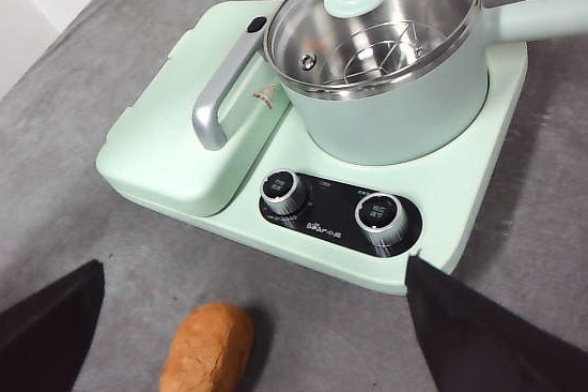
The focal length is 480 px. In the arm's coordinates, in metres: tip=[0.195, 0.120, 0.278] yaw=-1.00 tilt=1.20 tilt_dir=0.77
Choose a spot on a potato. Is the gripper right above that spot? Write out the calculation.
Potato: at (211, 344)
Spot straight below the gripper: below the picture
Gap right in the picture: about -0.139 m
Gap up in the picture: about 0.089 m
Picture right, in the arm's axes = (cos(yaw), sin(yaw)) = (cos(-1.00), sin(-1.00)) = (0.540, -0.841)
Picture up, in the arm's axes = (-sin(yaw), cos(yaw)) = (0.841, 0.540)
Move = gap right * picture right + gap up * picture up = -0.139 * (0.540, -0.841) + 0.089 * (0.841, 0.540) = (0.000, 0.165) m
Target = tip + move = (0.195, 0.120) + (0.000, 0.165) = (0.195, 0.285) m
Distance to move = sqrt(0.000^2 + 0.165^2) = 0.165 m
Lined up (within 0.02 m)? 0.165 >= 0.02, so no
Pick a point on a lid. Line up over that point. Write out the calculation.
Lid: at (377, 17)
Spot straight below the gripper: below the picture
Gap right in the picture: about 0.047 m
Gap up in the picture: about 0.253 m
Picture right, in the arm's axes = (cos(yaw), sin(yaw)) = (cos(-1.00), sin(-1.00)) = (0.540, -0.841)
Picture up, in the arm's axes = (-sin(yaw), cos(yaw)) = (0.841, 0.540)
Move = gap right * picture right + gap up * picture up = 0.047 * (0.540, -0.841) + 0.253 * (0.841, 0.540) = (0.238, 0.097) m
Target = tip + move = (0.195, 0.120) + (0.238, 0.097) = (0.433, 0.217) m
Distance to move = sqrt(0.238^2 + 0.097^2) = 0.257 m
Already lined up (within 0.02 m)? 0.257 >= 0.02, so no
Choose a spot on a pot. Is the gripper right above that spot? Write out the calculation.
Pot: at (375, 42)
Spot straight below the gripper: below the picture
Gap right in the picture: about 0.040 m
Gap up in the picture: about 0.246 m
Picture right, in the arm's axes = (cos(yaw), sin(yaw)) = (cos(-1.00), sin(-1.00)) = (0.540, -0.841)
Picture up, in the arm's axes = (-sin(yaw), cos(yaw)) = (0.841, 0.540)
Move = gap right * picture right + gap up * picture up = 0.040 * (0.540, -0.841) + 0.246 * (0.841, 0.540) = (0.228, 0.099) m
Target = tip + move = (0.195, 0.120) + (0.228, 0.099) = (0.423, 0.219) m
Distance to move = sqrt(0.228^2 + 0.099^2) = 0.249 m
Lined up (within 0.02 m)? 0.249 >= 0.02, so no
